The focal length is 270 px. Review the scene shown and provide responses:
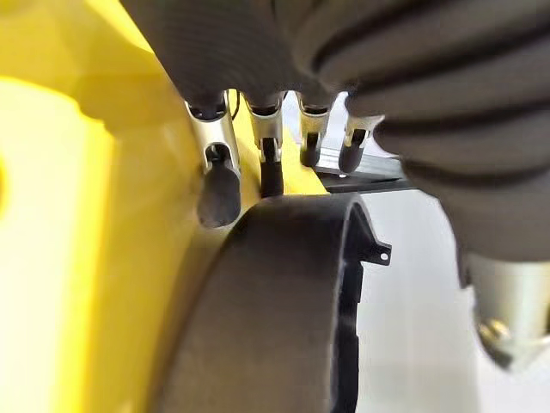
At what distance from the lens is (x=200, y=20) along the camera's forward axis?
0.066 metres

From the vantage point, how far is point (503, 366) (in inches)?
3.61

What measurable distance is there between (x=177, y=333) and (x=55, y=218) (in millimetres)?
60

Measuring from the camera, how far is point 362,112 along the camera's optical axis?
0.065 m

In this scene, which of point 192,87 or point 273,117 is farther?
point 273,117

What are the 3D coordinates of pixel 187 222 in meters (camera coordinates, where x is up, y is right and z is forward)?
(0.000, -0.043, 0.124)

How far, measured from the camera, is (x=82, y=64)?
9.6 cm

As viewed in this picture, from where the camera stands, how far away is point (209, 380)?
0.277ft

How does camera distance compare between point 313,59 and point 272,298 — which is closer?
point 313,59

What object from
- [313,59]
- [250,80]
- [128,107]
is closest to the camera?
[313,59]

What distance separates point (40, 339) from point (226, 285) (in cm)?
5.5

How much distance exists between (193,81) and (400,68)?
0.214ft

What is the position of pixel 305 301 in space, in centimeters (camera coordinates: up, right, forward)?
(-2.7, 0.8, 9.2)

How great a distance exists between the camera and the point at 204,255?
0.130m

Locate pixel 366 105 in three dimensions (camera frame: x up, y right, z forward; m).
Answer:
(0.027, 0.020, 0.063)

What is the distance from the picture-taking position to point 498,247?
0.217 feet

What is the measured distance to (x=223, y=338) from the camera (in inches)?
3.58

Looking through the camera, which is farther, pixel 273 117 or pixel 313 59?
pixel 273 117

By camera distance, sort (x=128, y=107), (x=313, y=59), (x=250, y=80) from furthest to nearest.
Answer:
(x=128, y=107), (x=250, y=80), (x=313, y=59)

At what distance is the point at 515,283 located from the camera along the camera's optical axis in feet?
0.234

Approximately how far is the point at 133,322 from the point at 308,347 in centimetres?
6.2

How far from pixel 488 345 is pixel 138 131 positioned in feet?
0.495
